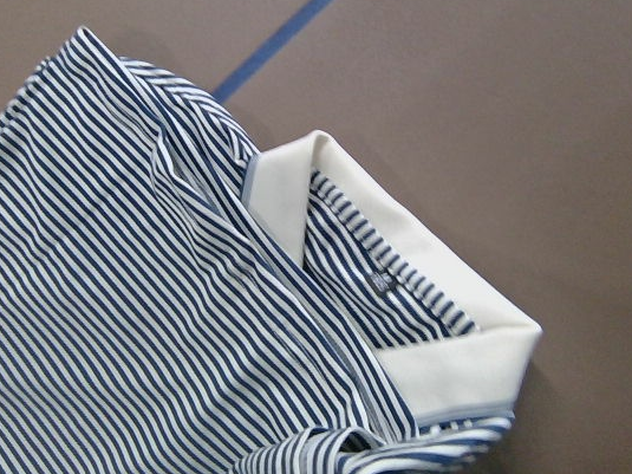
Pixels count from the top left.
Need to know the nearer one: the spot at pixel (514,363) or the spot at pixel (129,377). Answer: The spot at pixel (514,363).
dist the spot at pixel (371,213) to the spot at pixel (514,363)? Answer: 4.0 inches.
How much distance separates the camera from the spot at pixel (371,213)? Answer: 11.3 inches.
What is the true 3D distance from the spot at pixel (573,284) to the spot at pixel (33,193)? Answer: 12.3 inches.
